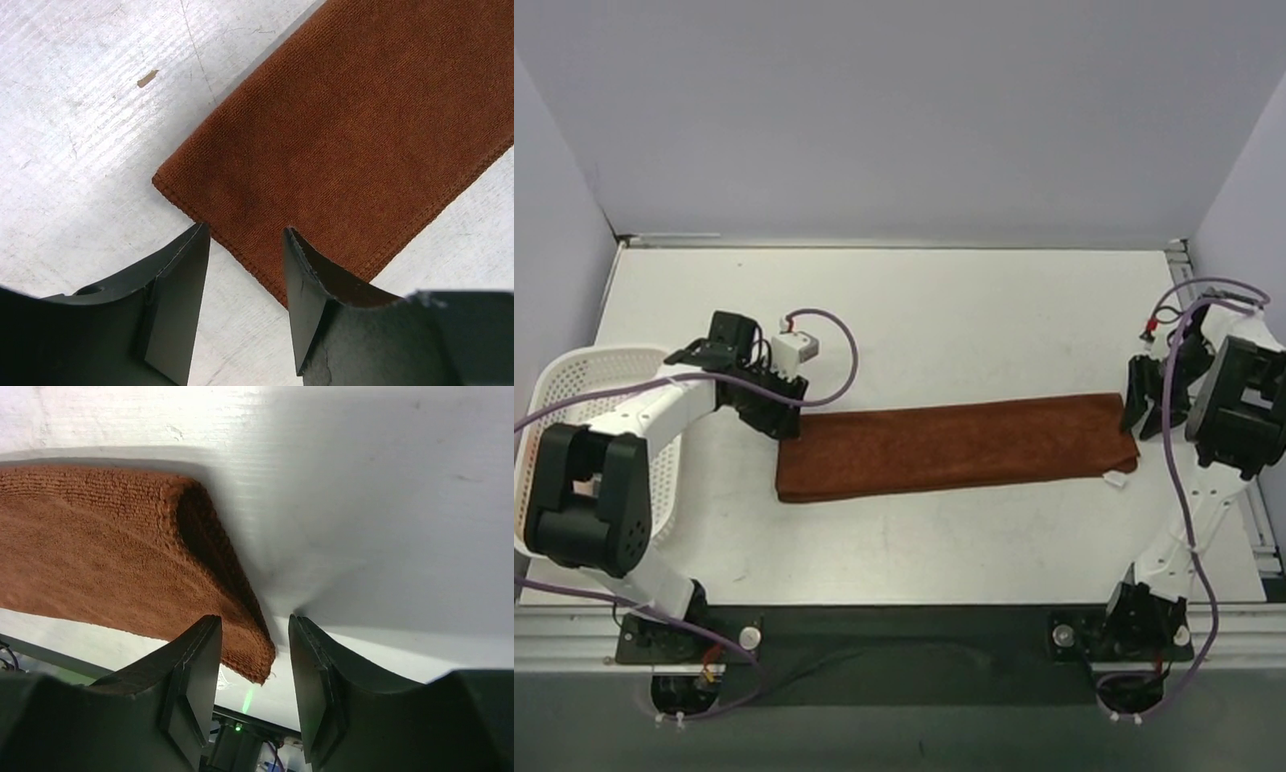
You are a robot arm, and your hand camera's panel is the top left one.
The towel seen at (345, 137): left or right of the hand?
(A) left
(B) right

B

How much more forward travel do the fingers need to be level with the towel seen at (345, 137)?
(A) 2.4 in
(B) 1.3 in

A

